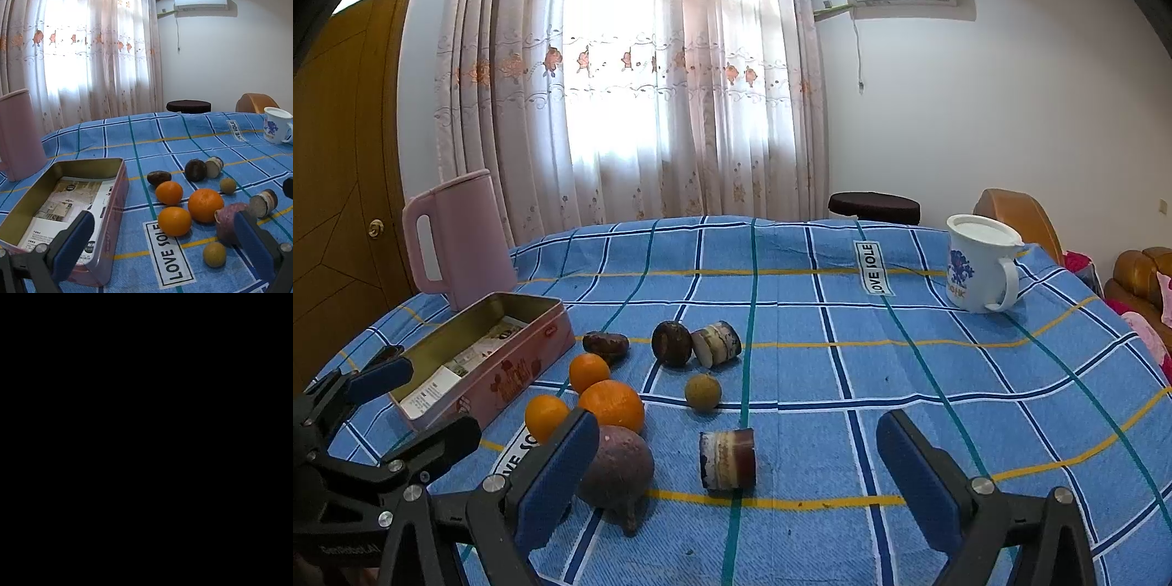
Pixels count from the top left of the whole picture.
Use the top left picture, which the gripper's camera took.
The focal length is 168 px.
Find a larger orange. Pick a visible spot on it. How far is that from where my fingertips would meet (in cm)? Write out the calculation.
Where the fingertips would meet: pixel (162, 207), depth ≈ 13.1 cm
Larger orange: pixel (206, 205), depth ≈ 19.6 cm
Forward = object depth - fingertip depth = 19.6 - 13.1 = 6.5 cm
Right of the fingertips ≈ 5.2 cm
Down from the fingertips ≈ 1.5 cm
Total distance = √(forward² + right² + down²) = √(6.5² + 5.2² + 1.5²) = 8.5 cm
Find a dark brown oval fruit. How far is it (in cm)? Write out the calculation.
Pixel: (159, 177)
Edges: (148, 182), (168, 172)
Size in pixels = √((168 - 148)² + (182 - 172)²) = 22 px
True size ≈ 3.6 cm
Distance from the camera = focal length × true size / size in pixels = 168 × 3.6 / 22 = 27.5 cm
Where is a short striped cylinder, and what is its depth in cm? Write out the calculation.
Pixel: (214, 166)
Edges: (213, 156), (216, 178)
Size in pixels = √((216 - 213)² + (178 - 156)²) = 22 px
True size ≈ 3.9 cm
Distance from the camera = focal length × true size / size in pixels = 168 × 3.9 / 22 = 29.8 cm
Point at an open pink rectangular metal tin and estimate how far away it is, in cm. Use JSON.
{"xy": [113, 212], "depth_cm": 18.8}
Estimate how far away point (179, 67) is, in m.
2.30
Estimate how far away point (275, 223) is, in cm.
18.4
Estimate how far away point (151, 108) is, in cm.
224.9
